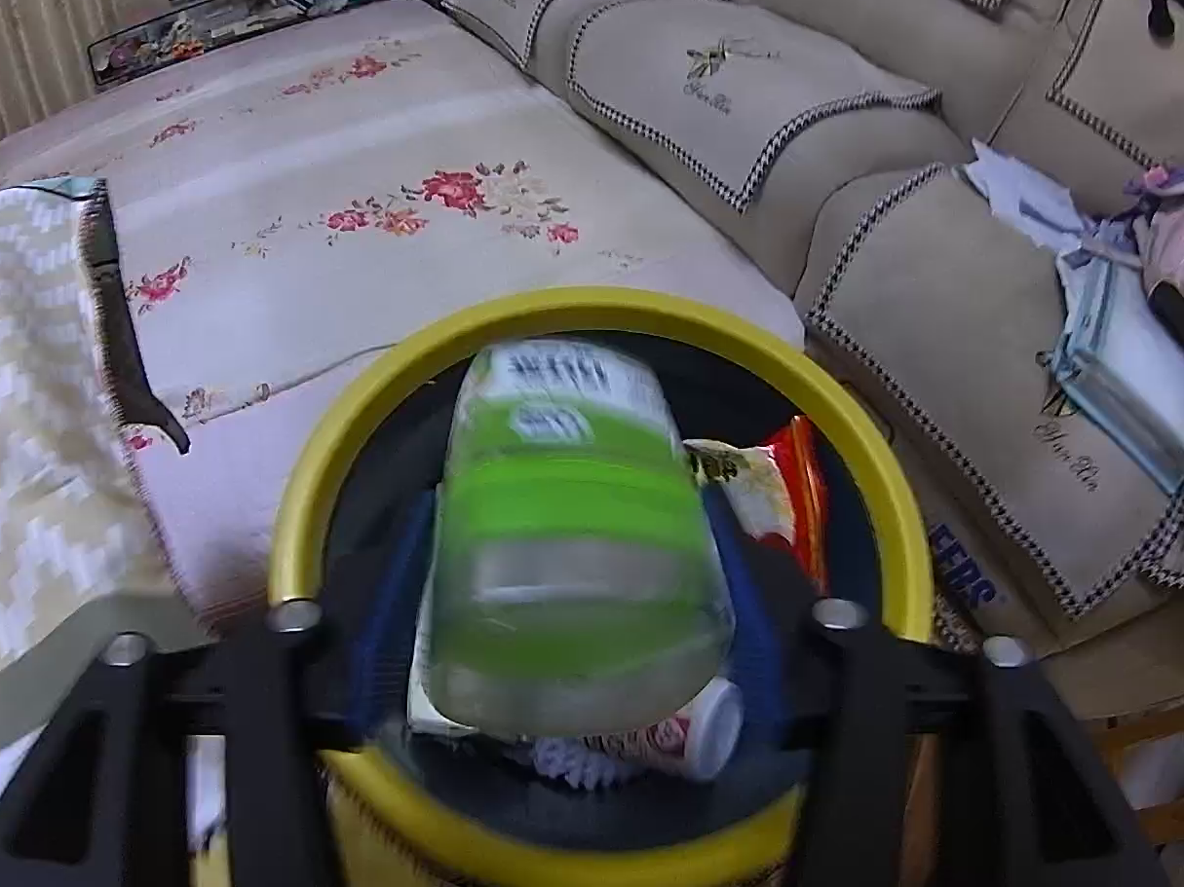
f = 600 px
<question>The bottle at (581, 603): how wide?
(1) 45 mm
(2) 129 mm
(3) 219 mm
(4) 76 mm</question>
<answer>(1)</answer>
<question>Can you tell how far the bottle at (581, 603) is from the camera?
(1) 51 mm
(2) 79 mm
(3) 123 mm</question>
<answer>(2)</answer>
